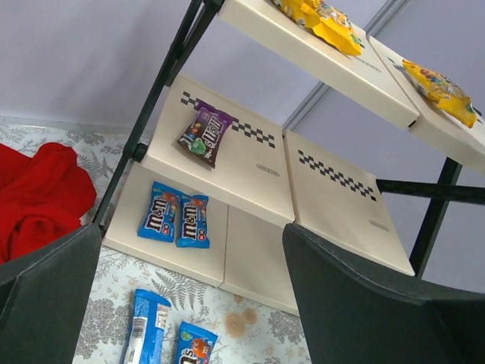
Which side of the yellow candy bag at 438,89 do I nudge, right or left, so it ends up farther from the middle of the image? Left.
If this image were projected onto a see-through screen, is the blue candy bag at 152,306 on the right or left for viewers behind the screen? Right.
